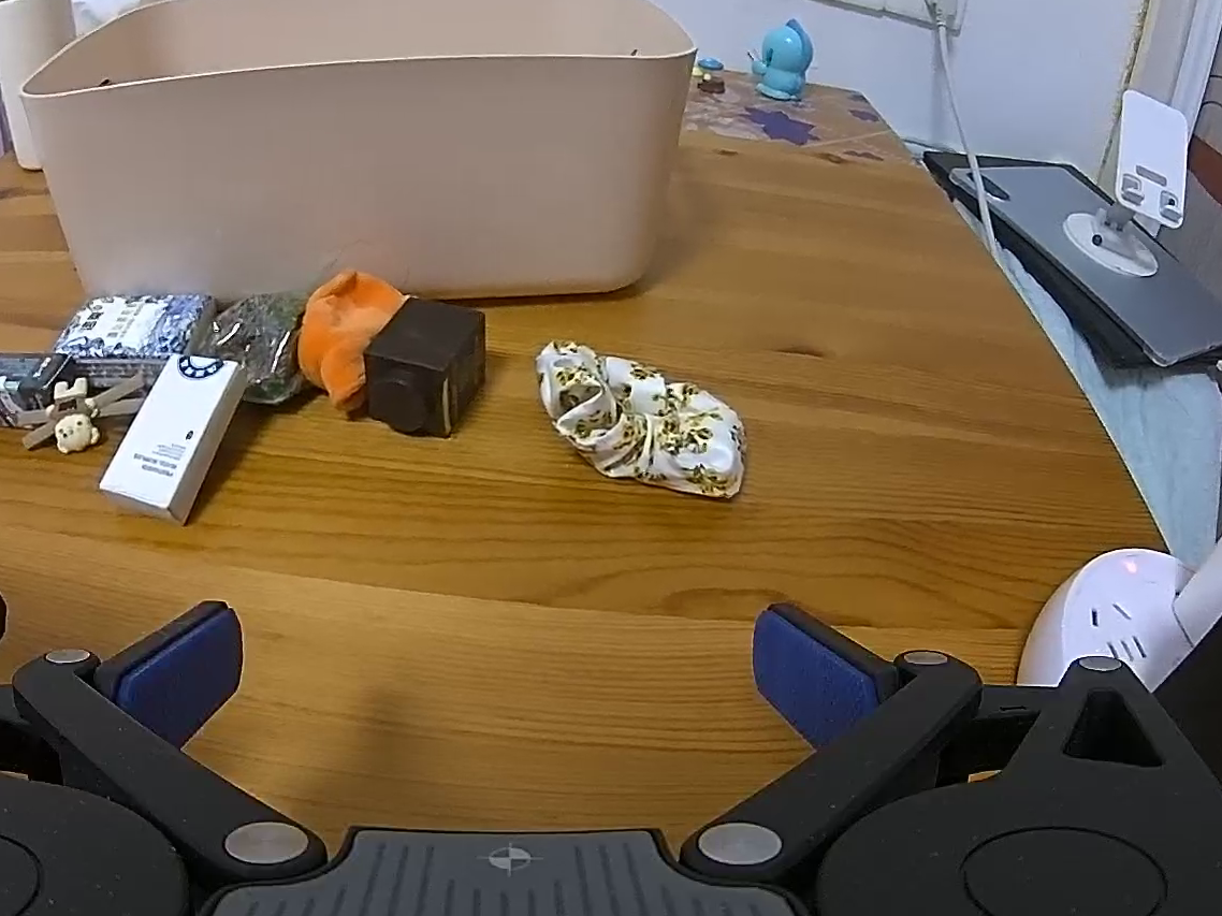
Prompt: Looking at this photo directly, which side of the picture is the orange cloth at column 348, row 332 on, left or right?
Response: left

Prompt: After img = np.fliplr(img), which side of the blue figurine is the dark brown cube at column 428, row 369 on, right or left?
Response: right

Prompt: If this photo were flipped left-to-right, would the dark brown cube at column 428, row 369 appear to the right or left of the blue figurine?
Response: right

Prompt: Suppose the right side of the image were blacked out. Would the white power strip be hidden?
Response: yes

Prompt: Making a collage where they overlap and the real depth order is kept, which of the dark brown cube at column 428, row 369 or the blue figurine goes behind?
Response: the blue figurine

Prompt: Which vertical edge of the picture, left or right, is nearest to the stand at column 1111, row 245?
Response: right

